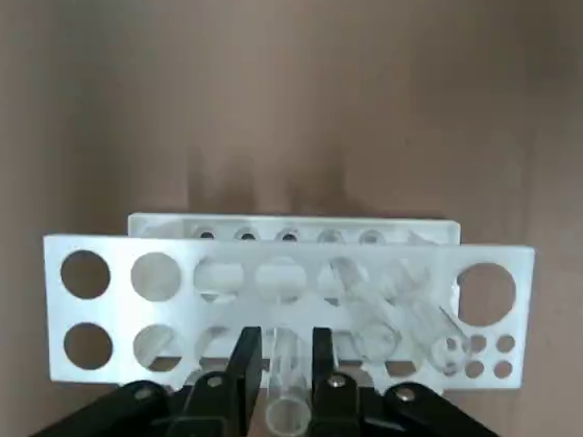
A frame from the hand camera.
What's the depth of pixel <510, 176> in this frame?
27 centimeters.
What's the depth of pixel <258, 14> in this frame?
26 centimeters.
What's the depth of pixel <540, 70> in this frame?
26 centimeters.
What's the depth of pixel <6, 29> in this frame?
27 centimeters.
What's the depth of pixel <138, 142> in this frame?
27 centimeters.
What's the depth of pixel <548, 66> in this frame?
26 centimeters.
